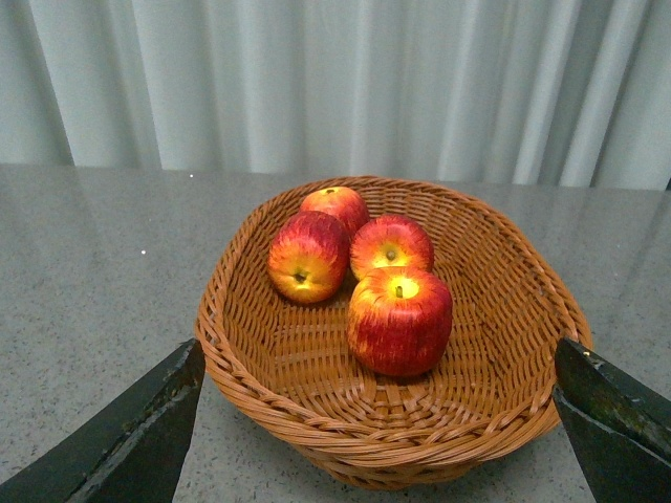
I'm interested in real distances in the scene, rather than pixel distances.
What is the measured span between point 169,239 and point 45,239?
0.458 feet

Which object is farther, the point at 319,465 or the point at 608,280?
the point at 608,280

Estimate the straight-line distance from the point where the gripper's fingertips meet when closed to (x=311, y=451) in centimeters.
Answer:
10.4

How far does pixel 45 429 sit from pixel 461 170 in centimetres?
60.7

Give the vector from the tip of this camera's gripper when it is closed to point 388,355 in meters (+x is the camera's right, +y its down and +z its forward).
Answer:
(0.024, 0.038, 0.152)

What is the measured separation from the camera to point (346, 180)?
0.45 m

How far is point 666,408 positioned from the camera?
0.239 feet

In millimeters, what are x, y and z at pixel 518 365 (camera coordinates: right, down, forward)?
(117, 68, 265)

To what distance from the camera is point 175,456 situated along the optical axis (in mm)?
85

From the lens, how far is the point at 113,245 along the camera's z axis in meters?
0.46

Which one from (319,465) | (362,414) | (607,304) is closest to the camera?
(319,465)

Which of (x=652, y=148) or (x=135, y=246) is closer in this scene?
(x=135, y=246)

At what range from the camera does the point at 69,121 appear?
65.3 centimetres

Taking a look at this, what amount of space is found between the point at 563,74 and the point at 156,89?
1.930 feet

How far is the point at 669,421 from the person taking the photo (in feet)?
0.23

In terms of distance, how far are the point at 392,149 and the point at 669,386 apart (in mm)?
479

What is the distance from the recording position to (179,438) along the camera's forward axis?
8.6 centimetres

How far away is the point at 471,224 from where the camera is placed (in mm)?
398

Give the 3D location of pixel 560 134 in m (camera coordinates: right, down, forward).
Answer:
(0.348, -0.190, 0.641)

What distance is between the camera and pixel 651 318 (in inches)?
14.22

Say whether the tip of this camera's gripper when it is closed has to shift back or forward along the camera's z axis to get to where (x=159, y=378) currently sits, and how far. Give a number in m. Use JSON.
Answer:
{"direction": "back", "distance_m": 0.020}

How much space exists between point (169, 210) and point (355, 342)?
0.38 metres

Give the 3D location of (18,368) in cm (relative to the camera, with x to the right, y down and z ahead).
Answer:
(-22.6, 7.9, 29.6)

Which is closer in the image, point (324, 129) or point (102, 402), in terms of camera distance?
point (102, 402)

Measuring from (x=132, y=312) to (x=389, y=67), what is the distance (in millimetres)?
476

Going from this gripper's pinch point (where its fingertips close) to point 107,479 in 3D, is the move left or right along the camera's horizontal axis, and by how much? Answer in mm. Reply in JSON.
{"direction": "left", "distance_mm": 44}

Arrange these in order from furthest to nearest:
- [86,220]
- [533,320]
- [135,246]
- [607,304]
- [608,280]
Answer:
[86,220], [135,246], [608,280], [607,304], [533,320]
